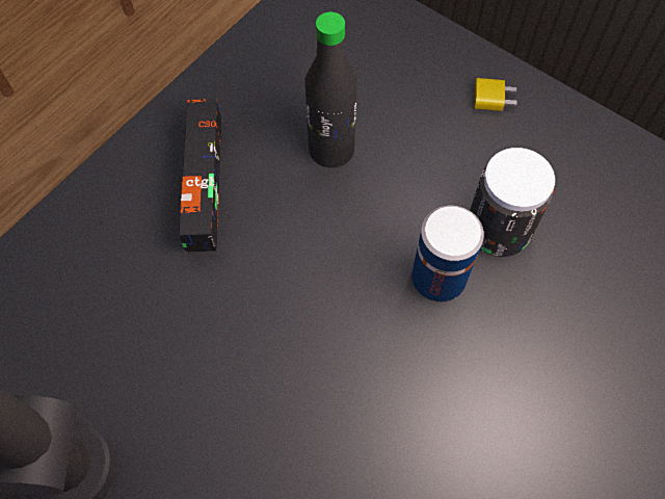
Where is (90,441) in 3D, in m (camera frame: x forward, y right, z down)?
(0.783, -0.252, 0.200)

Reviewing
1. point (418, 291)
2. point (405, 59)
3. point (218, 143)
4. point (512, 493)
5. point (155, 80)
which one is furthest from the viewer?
point (155, 80)

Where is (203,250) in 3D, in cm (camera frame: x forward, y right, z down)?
(91.4, -15.8, 0.1)

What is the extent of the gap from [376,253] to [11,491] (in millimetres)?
470

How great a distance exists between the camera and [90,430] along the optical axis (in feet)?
2.583

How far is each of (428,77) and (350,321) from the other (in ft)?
1.233

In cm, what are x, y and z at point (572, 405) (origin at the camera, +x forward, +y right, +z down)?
(83.2, 26.6, 17.4)

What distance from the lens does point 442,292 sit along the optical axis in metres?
0.858

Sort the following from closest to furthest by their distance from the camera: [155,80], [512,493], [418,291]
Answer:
[512,493], [418,291], [155,80]

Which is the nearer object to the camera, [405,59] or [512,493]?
[512,493]

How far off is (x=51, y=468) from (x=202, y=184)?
377mm

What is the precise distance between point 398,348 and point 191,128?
0.376 meters

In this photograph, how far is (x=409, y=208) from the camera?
37.17 inches

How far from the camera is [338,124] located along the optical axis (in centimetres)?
88.7

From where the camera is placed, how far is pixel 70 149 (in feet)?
5.916

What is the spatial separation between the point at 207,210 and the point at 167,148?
0.476ft

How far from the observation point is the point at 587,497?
31.06 inches

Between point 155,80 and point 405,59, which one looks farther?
point 155,80

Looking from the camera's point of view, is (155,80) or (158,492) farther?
(155,80)

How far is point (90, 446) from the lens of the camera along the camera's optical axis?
30.72 inches

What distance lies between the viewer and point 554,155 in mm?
978

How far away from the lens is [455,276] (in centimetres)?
81.8

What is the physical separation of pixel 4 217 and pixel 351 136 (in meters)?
1.109
